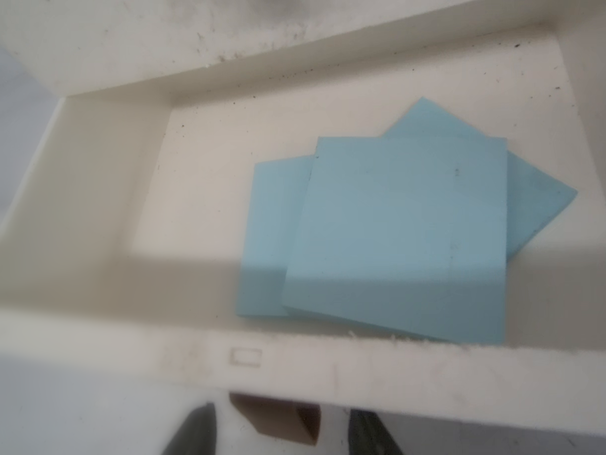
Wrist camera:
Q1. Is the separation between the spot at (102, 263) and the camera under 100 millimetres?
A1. nope

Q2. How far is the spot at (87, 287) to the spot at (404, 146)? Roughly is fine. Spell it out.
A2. one hundred sixty-six millimetres

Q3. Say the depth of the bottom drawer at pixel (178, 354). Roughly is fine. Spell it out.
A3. eighty-seven millimetres

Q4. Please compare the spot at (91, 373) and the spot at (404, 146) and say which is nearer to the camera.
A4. the spot at (404, 146)

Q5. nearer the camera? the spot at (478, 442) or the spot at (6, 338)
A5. the spot at (6, 338)

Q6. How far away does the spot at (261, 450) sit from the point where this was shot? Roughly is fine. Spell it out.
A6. one hundred forty-two millimetres

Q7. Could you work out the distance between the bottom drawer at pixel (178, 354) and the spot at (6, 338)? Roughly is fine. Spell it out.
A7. sixty-eight millimetres

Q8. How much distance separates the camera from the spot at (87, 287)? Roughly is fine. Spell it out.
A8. one hundred sixty-four millimetres

